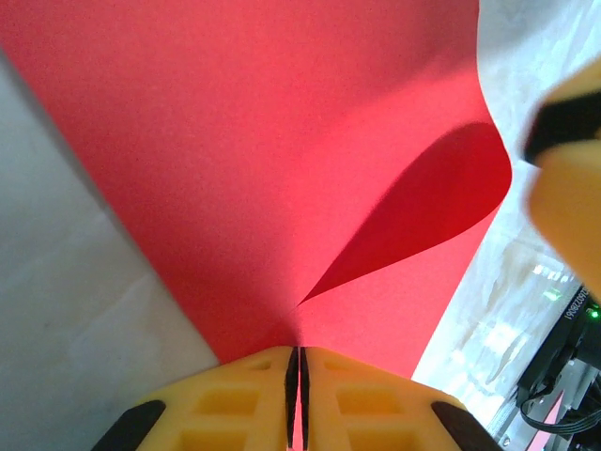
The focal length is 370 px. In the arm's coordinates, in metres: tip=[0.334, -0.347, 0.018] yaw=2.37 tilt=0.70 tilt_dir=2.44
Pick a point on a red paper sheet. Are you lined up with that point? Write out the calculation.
Red paper sheet: pixel (288, 152)
Where the gripper would land if lowered straight down: (293, 360)
Offset right in the image ≈ -0.003 m
Offset up in the image ≈ 0.053 m
Image right, in the arm's axes = (cos(yaw), sin(yaw)) = (cos(2.37), sin(2.37)) = (-0.717, 0.697)
Image up, in the arm's axes = (-sin(yaw), cos(yaw)) = (-0.697, -0.717)
Move = offset right × image right + offset up × image up = -0.003 × (-0.717, 0.697) + 0.053 × (-0.697, -0.717) = (-0.035, -0.040) m
Target = tip + move = (0.334, -0.347) + (-0.035, -0.040) = (0.299, -0.387) m
Length of the move = √((-0.035)² + (-0.040)²) = 0.053 m
Lined up (within 0.02 m)? 0.053 ≥ 0.02, so no
